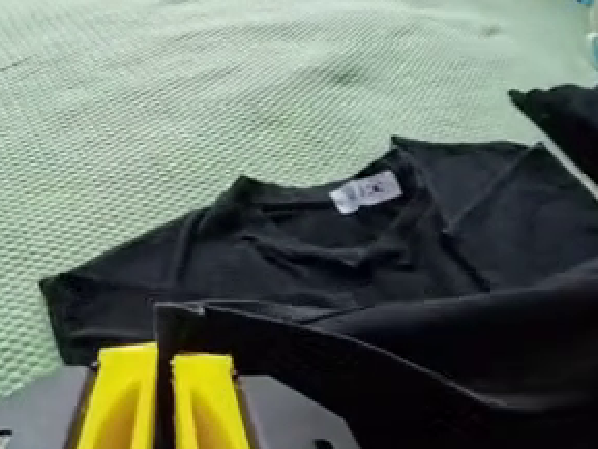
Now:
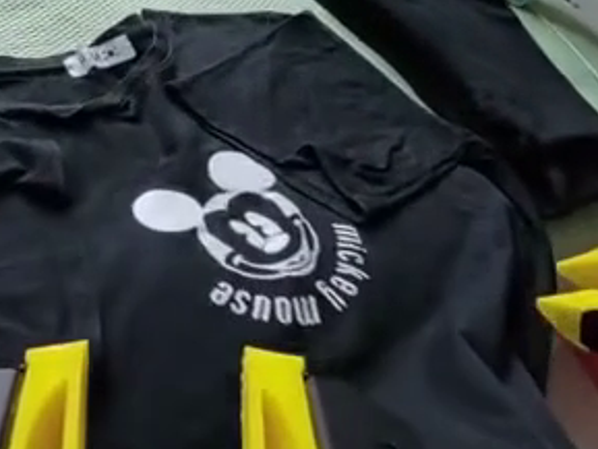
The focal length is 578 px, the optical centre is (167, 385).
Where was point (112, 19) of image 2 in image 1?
[367, 147]
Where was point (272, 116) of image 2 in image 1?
[530, 265]
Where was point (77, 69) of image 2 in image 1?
[346, 205]
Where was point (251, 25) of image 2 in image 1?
[491, 158]
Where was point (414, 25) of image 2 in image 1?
out of view
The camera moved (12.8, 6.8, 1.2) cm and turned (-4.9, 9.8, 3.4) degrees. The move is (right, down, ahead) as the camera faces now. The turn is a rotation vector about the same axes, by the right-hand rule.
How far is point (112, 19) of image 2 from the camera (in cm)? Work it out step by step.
Same point in image 1: (367, 147)
Lens distortion: too large to triangulate
Estimated depth ≈ 45.9 cm
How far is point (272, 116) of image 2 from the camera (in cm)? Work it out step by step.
Same point in image 1: (530, 265)
Lens distortion: too large to triangulate
Estimated depth ≈ 42.7 cm
